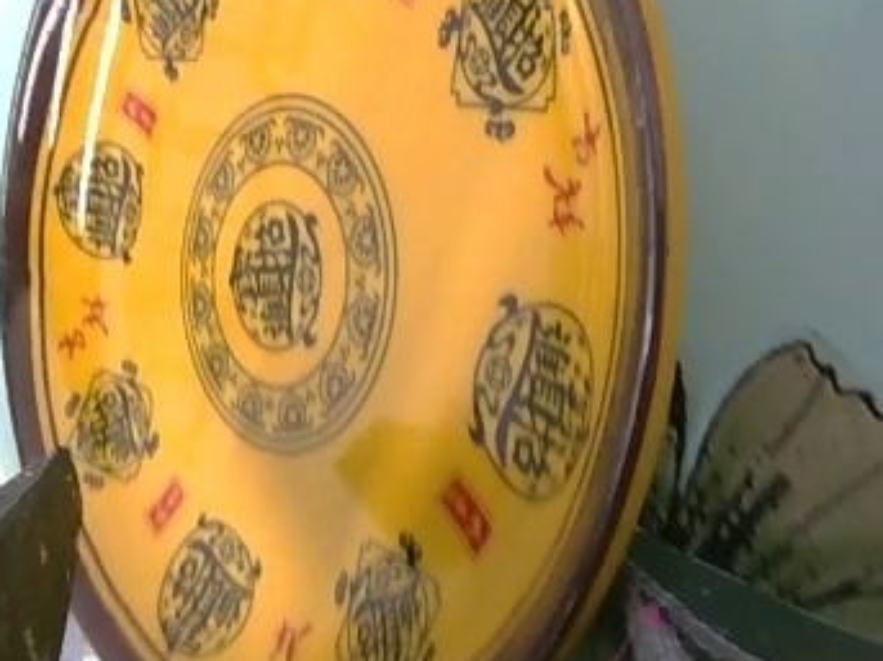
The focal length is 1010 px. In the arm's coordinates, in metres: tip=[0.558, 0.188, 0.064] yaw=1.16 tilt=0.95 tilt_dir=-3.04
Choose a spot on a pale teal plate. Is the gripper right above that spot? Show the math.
Pale teal plate: pixel (873, 111)
Where the gripper would land: (315, 473)
Error right in the image ~ 0.073 m
Error up in the image ~ 0.050 m
Image right, in the arm's axes = (cos(yaw), sin(yaw)) = (cos(1.16), sin(1.16)) = (0.399, 0.917)
Image up, in the arm's axes = (-sin(yaw), cos(yaw)) = (-0.917, 0.399)
Move = error right * image right + error up * image up = 0.073 * (0.399, 0.917) + 0.050 * (-0.917, 0.399) = (-0.017, 0.087) m
Target = tip + move = (0.558, 0.188) + (-0.017, 0.087) = (0.541, 0.275) m
Length of the move = sqrt((-0.017)**2 + 0.087**2) = 0.089 m
Lined up (within 0.02 m)? 0.089 >= 0.02, so no
